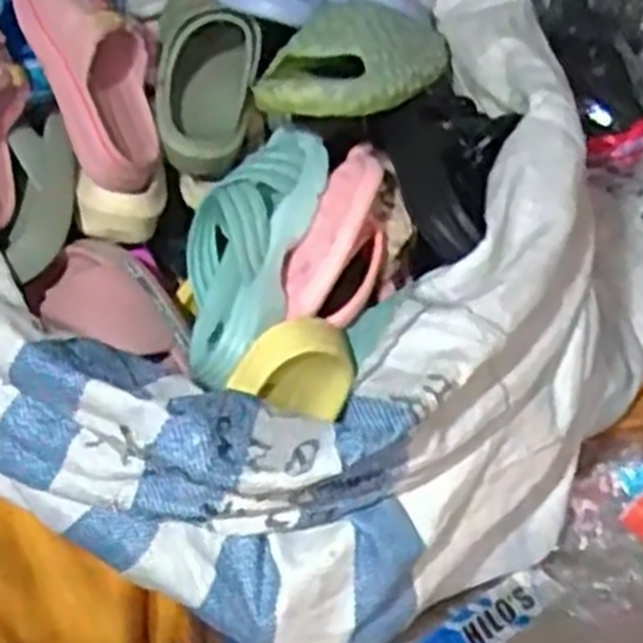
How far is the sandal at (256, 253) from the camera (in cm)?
78.8
